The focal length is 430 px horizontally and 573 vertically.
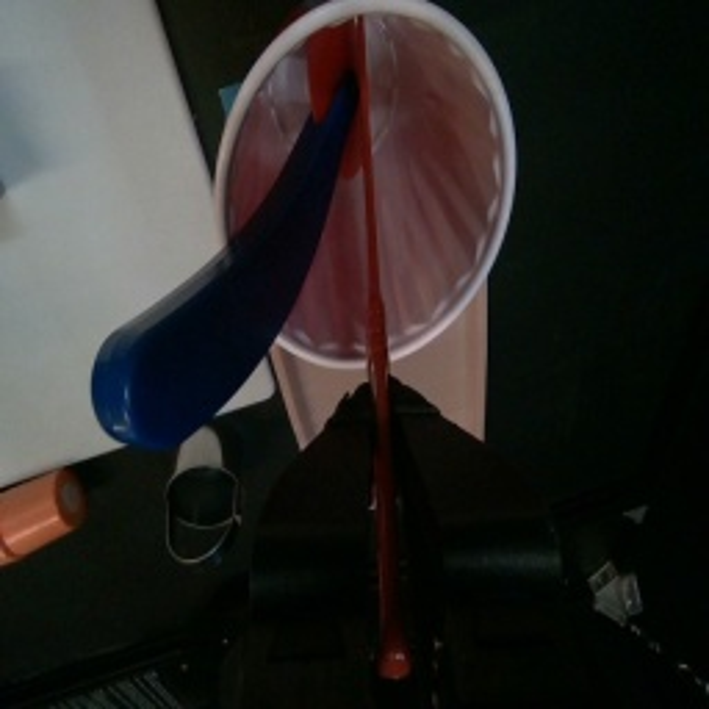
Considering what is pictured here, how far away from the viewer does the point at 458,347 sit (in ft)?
1.120

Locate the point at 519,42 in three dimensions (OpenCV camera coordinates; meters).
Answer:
(0.089, -0.129, 0.236)

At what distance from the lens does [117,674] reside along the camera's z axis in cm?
46.8

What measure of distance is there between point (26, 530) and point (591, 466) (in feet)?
1.722

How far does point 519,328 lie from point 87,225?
1.002ft

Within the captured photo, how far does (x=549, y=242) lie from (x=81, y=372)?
0.333 m

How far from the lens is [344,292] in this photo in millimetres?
190

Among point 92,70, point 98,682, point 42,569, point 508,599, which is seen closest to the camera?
point 508,599

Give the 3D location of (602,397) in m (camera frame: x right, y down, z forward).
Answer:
(0.238, 0.031, 0.418)

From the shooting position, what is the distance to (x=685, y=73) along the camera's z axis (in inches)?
10.38

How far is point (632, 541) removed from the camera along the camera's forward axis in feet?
1.886

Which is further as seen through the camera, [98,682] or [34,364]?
[98,682]

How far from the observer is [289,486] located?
0.277 ft

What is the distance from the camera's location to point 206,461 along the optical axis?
1.084 feet

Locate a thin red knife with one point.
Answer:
[369,250]

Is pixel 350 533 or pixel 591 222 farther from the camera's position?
pixel 591 222

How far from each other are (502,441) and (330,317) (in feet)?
0.963

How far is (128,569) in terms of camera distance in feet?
1.348
